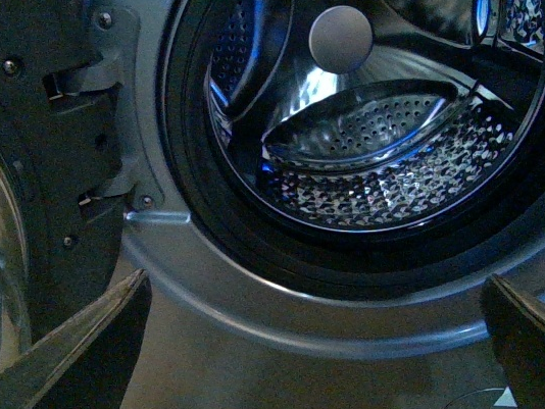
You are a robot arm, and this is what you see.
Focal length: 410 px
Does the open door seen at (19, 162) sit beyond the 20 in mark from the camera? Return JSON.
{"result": false}
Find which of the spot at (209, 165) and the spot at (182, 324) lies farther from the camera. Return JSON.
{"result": "spot at (182, 324)"}
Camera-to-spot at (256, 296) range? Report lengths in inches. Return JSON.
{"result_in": 16.3}
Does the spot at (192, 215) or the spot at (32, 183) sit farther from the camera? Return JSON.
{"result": "spot at (192, 215)"}
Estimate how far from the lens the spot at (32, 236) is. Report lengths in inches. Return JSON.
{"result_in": 10.0}
